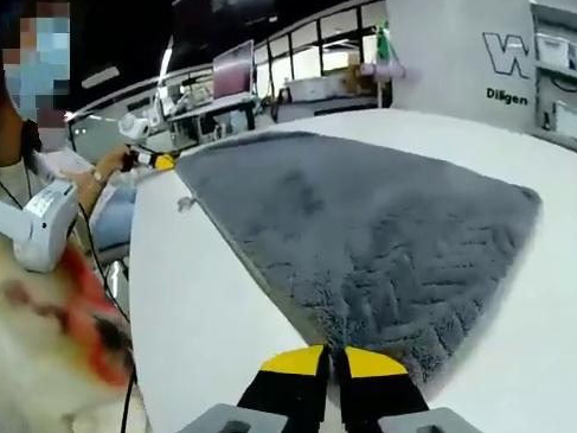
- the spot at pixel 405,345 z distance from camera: 10.6 centimetres
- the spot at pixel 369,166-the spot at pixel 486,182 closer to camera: the spot at pixel 486,182
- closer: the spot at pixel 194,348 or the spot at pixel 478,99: the spot at pixel 194,348
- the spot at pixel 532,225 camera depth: 15.8 centimetres
